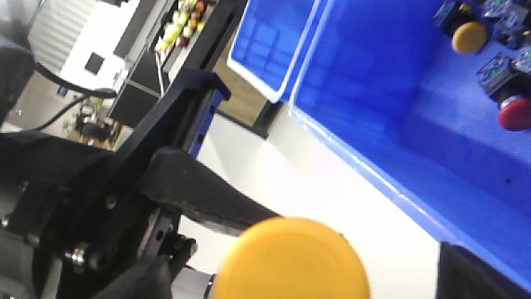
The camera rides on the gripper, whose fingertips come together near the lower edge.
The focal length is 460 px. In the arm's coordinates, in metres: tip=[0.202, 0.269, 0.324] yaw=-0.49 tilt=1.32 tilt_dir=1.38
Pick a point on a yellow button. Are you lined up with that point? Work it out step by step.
Yellow button: at (291, 292)
Where the gripper would land if it went straight down: (306, 284)
Offset right in the image ≈ 0.005 m (measured parallel to the ground, though from here the point appears left of the landing spot)
Offset up in the image ≈ -0.007 m
Image right, in the arm's axes = (cos(yaw), sin(yaw)) = (cos(-0.49), sin(-0.49)) = (0.882, -0.471)
Image up, in the arm's axes = (-sin(yaw), cos(yaw)) = (0.471, 0.882)
Move = offset right · image right + offset up · image up = 0.005 · (0.882, -0.471) + (-0.007) · (0.471, 0.882) = (0.001, -0.009) m
Target = tip + move = (0.202, 0.269) + (0.001, -0.009) = (0.203, 0.260) m
Length of the move = √(0.001² + (-0.009)²) = 0.009 m
Lined up (within 0.02 m)? 0.009 < 0.02, so yes
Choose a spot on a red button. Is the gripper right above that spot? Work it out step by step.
Red button: at (523, 113)
Where the gripper would land if it went straight down: (306, 284)
Offset right in the image ≈ 0.013 m
Offset up in the image ≈ 0.275 m
Image right, in the arm's axes = (cos(yaw), sin(yaw)) = (cos(-0.49), sin(-0.49)) = (0.882, -0.471)
Image up, in the arm's axes = (-sin(yaw), cos(yaw)) = (0.471, 0.882)
Move = offset right · image right + offset up · image up = 0.013 · (0.882, -0.471) + 0.275 · (0.471, 0.882) = (0.141, 0.236) m
Target = tip + move = (0.202, 0.269) + (0.141, 0.236) = (0.343, 0.505) m
Length of the move = √(0.141² + 0.236²) = 0.275 m
Lined up (within 0.02 m)? 0.275 ≥ 0.02, so no
